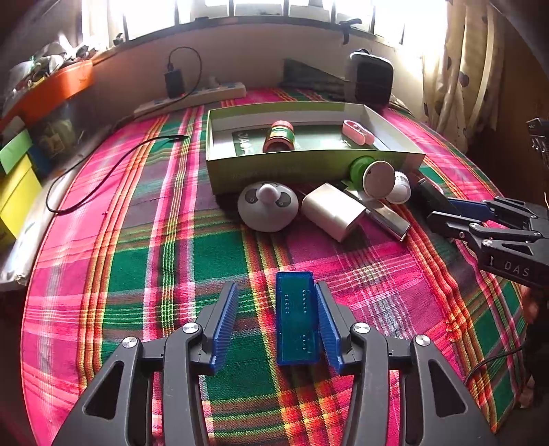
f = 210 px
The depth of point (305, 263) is 14.2 centimeters.
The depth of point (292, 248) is 15.0 centimeters.
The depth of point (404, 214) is 17.5 centimeters.
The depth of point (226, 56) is 38.7 centimeters.
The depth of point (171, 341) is 6.6 centimeters.
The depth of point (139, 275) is 13.2 centimeters.
